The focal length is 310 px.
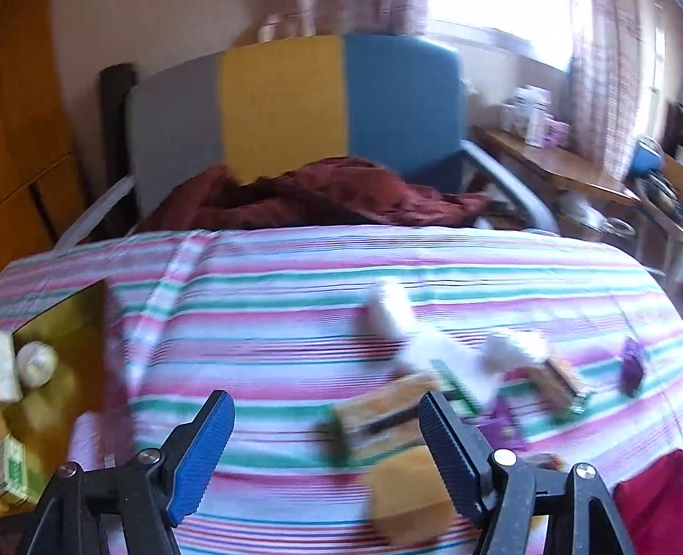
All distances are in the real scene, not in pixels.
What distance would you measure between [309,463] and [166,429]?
13.3 centimetres

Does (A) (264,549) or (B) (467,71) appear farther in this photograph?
(B) (467,71)

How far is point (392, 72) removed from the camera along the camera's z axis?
30.65 inches

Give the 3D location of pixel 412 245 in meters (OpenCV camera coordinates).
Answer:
(0.102, -0.047, 0.435)

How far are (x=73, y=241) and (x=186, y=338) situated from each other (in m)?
0.656

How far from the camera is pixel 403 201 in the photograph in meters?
0.575

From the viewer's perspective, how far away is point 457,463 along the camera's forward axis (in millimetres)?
75

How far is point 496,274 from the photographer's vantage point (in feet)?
1.281

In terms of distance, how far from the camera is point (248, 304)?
1.130 ft

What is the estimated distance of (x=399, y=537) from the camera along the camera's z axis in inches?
5.48

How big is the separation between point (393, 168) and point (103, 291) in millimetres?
834

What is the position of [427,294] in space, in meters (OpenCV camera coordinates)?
(0.103, 0.019, 0.358)

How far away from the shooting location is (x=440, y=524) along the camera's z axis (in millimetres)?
132

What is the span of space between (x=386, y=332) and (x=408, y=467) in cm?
16.1

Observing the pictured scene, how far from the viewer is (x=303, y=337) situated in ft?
1.014

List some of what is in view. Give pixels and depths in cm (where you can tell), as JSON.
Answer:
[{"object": "yellow sponge", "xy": [408, 497], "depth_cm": 13.0}, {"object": "green-edged packet", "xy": [383, 422], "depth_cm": 21.5}, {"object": "tray", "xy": [67, 321], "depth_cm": 29.7}, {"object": "white roll", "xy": [391, 316], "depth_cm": 29.6}, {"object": "red cloth", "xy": [675, 512]}]

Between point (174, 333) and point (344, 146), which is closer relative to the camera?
point (174, 333)

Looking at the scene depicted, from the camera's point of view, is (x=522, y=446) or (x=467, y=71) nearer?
(x=522, y=446)
